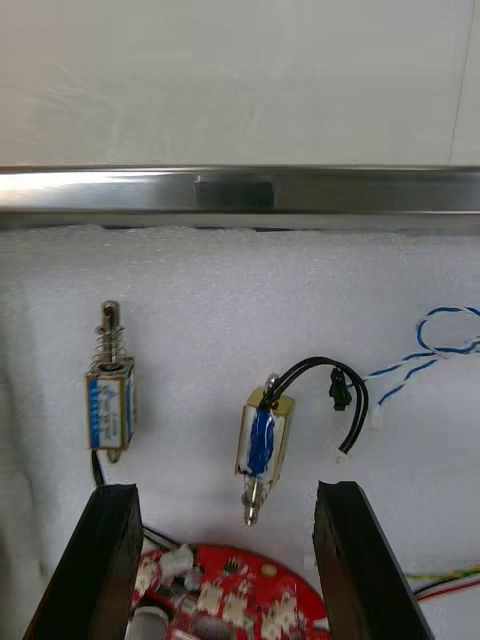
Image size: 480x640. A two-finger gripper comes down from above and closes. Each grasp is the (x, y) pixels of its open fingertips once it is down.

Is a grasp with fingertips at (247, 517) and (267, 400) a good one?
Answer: No

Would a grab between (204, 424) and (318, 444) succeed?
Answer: Yes

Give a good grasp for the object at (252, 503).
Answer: [[207, 448], [308, 460]]

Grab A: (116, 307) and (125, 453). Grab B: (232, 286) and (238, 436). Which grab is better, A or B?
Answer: A

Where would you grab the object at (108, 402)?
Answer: [[65, 370], [166, 370]]

